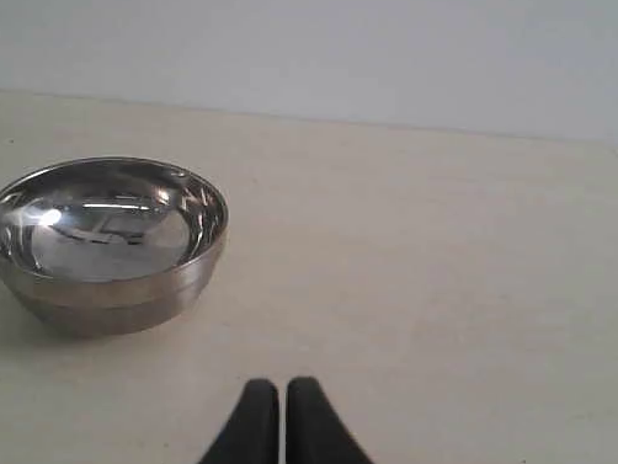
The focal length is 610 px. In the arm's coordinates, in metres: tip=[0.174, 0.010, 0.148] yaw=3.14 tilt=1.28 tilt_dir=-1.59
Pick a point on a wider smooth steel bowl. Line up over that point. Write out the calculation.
Wider smooth steel bowl: pixel (106, 241)
Going straight down, the gripper lands: below the image
Error right in the image ≈ -0.112 m
Error up in the image ≈ 0.272 m
Image right, in the arm's axes = (cos(yaw), sin(yaw)) = (cos(3.14), sin(3.14)) = (-1.000, 0.002)
Image up, in the arm's axes = (-sin(yaw), cos(yaw)) = (-0.002, -1.000)
Move = error right × image right + error up × image up = -0.112 × (-1.000, 0.002) + 0.272 × (-0.002, -1.000) = (0.111, -0.272) m
Target = tip + move = (0.174, 0.010) + (0.111, -0.272) = (0.285, -0.262) m
Length of the move = √(0.111² + (-0.272)²) = 0.294 m
Lined up before the move (within 0.02 m)? 0.294 ≥ 0.02, so no
